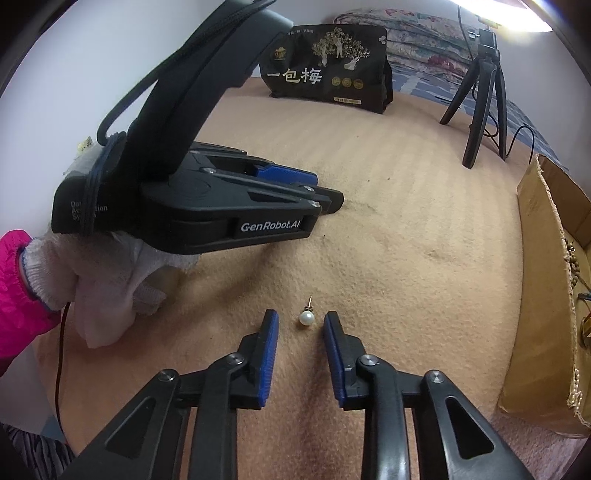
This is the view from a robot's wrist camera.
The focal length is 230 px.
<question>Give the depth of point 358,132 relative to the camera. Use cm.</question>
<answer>24.6</answer>
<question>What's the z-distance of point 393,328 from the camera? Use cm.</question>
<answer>11.8</answer>
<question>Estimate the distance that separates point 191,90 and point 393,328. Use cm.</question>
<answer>14.7</answer>
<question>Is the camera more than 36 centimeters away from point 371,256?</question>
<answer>No</answer>
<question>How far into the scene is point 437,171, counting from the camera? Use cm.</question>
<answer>19.4</answer>
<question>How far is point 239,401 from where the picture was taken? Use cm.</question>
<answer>6.3</answer>
